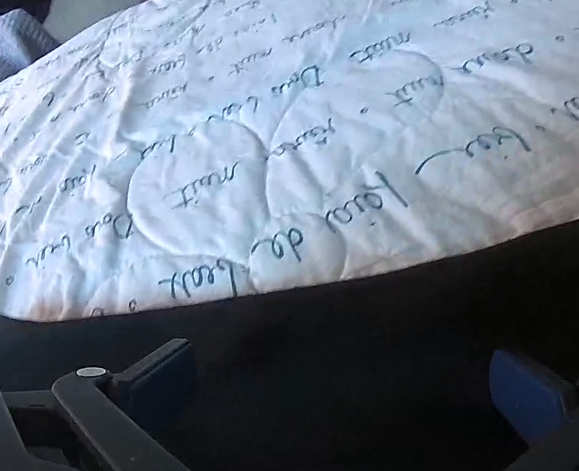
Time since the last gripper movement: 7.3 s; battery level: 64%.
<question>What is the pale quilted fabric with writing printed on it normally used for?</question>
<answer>It is normally used to cover a bed and keep a person warm or comfortable.</answer>
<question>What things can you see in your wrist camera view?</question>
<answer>Quilted fabric with writing, a dark area below it, gripper fingers, and a bit of grey-blue material.</answer>
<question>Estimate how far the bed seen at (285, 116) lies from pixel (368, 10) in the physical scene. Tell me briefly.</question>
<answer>About 0.136 metres, straight-line.</answer>
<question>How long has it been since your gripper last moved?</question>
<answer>7.3 s.</answer>
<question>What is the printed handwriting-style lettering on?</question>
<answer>The pale quilted fabric.</answer>
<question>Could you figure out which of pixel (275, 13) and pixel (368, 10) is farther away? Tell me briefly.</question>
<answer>Pixel (275, 13) is deeper.</answer>
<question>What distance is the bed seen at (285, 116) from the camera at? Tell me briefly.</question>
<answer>Estimated at 0.302 metres.</answer>
